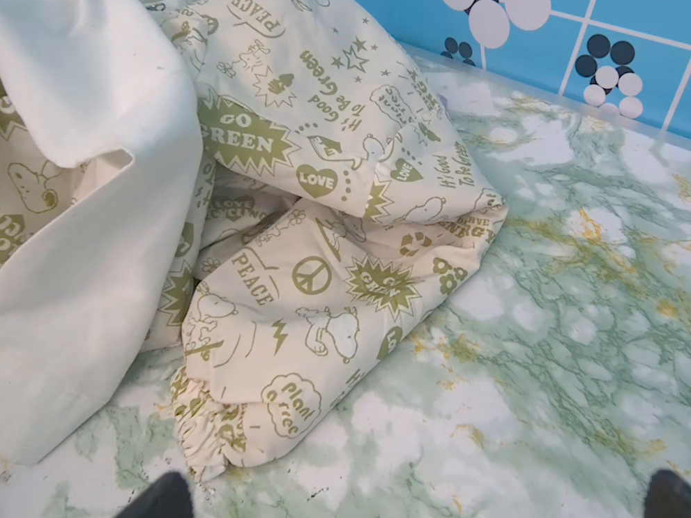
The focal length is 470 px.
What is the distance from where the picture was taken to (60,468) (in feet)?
1.230

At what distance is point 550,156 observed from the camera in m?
0.437

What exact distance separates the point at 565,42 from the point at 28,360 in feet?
1.778

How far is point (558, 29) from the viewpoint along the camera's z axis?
46.7 cm

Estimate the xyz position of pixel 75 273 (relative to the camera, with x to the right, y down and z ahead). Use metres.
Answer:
(-0.164, 0.007, 0.322)

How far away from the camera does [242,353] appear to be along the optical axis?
33.9 cm

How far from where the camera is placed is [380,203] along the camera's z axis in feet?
1.134

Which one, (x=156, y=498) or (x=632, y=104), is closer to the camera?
(x=156, y=498)

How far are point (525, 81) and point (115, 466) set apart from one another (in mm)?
537

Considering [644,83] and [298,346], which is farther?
[644,83]

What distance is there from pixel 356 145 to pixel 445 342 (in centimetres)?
15.7

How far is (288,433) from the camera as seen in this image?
13.06 inches

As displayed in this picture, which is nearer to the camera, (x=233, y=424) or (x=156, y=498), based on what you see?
(x=156, y=498)

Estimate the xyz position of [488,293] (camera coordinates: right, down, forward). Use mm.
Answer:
(120, 26, 371)

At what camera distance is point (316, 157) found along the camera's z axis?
34.3 cm

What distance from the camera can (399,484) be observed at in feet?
1.024

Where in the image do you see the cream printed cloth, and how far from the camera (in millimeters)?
(325, 199), 347 millimeters

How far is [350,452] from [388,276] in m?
0.124
